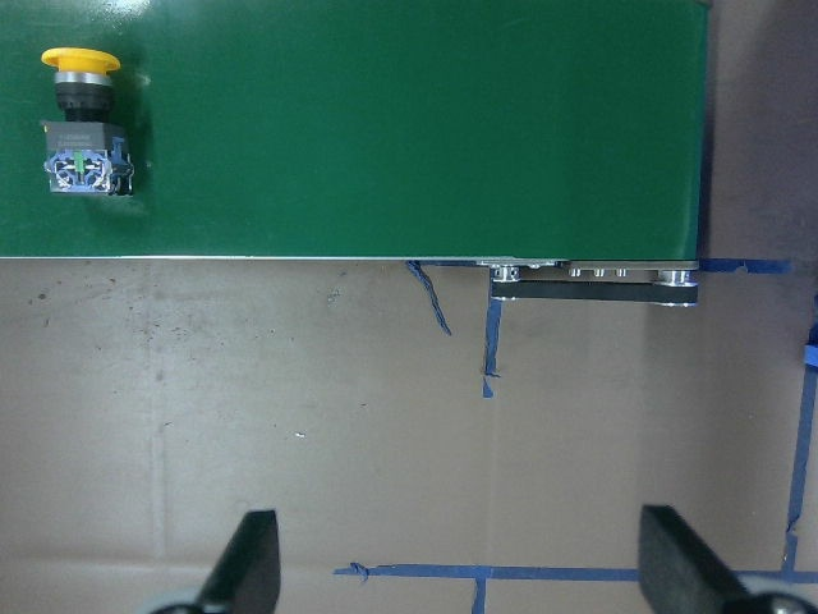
depth reading for the yellow-capped button ... 32.8cm
the yellow-capped button offset left or right ... Left 20.4cm
